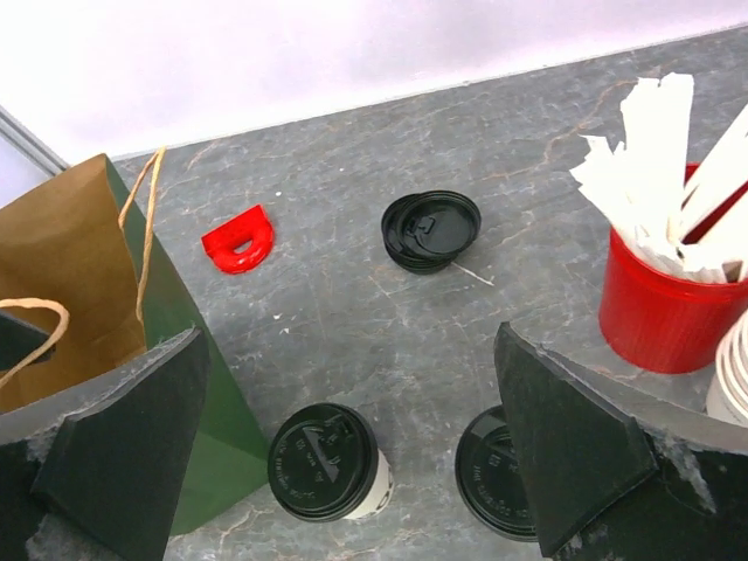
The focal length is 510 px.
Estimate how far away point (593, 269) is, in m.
0.515
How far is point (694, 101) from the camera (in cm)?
57.8
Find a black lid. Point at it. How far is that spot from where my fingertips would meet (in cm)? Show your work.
Where the fingertips would meet: pixel (351, 339), depth ≈ 15.0 cm
Black lid: pixel (323, 450), depth ≈ 38.4 cm
Forward = object depth - fingertip depth = 38.4 - 15.0 = 23.4 cm
Right of the fingertips ≈ -2.4 cm
Down from the fingertips ≈ 11.1 cm
Straight-line distance = sqrt(forward^2 + right^2 + down^2) = sqrt(23.4^2 + (-2.4)^2 + 11.1^2) = 26.0 cm
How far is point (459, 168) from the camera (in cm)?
64.1
